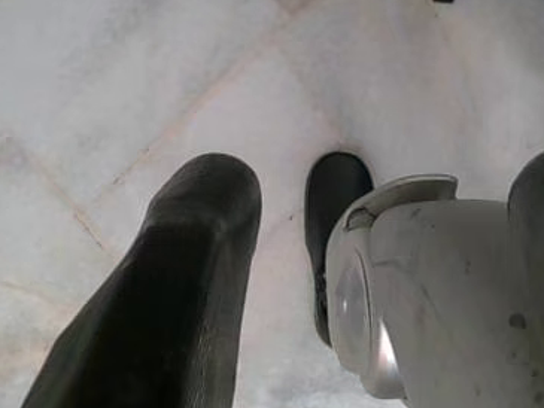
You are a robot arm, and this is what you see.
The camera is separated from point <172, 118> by 602 millimeters.
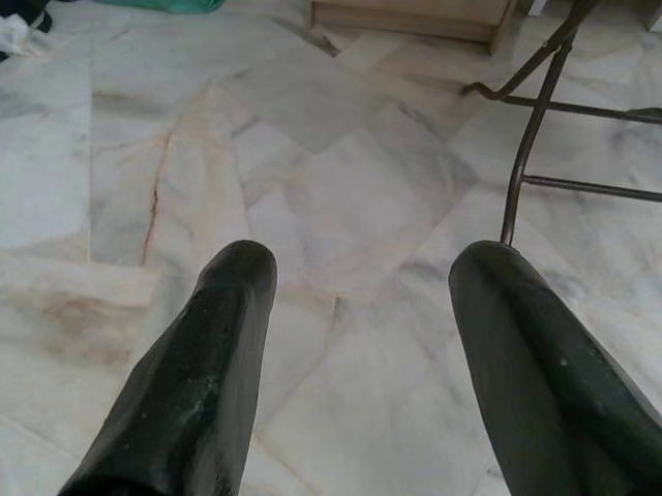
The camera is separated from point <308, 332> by 764 millimeters.
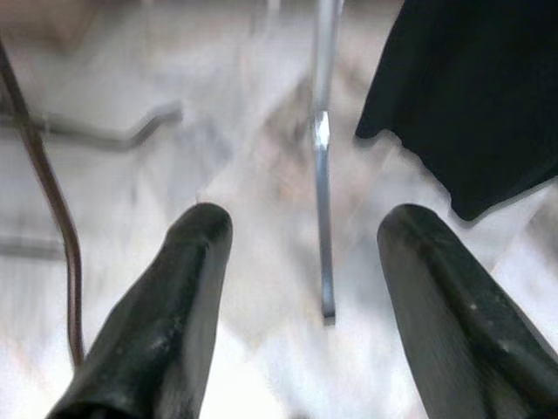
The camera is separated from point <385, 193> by 815 millimeters.
